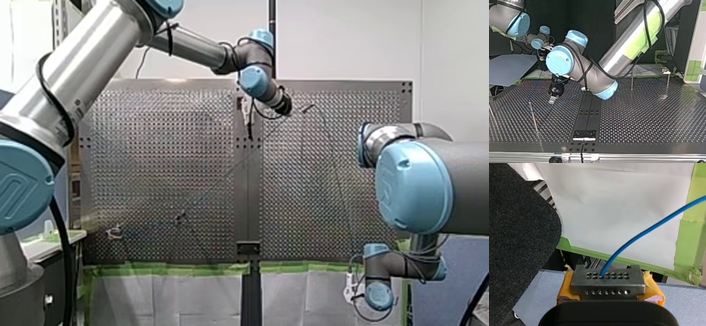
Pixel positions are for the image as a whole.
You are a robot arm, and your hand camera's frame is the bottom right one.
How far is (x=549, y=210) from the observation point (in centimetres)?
42.6

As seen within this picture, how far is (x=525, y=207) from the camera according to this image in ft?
1.300

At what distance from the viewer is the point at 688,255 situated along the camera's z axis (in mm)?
338

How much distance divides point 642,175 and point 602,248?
201 mm

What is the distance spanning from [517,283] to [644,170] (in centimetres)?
28.3

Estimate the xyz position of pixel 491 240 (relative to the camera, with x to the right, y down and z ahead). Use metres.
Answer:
(-0.178, -0.007, 0.350)

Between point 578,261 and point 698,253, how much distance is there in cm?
65.6

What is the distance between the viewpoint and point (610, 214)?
1.178 ft

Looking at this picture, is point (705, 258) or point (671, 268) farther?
point (671, 268)

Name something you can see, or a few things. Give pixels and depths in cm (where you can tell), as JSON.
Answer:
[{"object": "white sheet", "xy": [622, 206], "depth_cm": 33.3}, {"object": "blue cable", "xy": [663, 220]}]

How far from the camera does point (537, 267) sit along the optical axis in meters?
0.397

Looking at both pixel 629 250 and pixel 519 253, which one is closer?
pixel 519 253

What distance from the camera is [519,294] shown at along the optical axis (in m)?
0.373

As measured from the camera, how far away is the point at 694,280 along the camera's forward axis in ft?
1.200

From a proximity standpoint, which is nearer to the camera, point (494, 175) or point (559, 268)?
point (494, 175)

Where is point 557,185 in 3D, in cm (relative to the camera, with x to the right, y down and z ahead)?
(-7.6, -11.1, 39.3)

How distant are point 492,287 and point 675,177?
325 millimetres

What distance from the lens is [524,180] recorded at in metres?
0.406
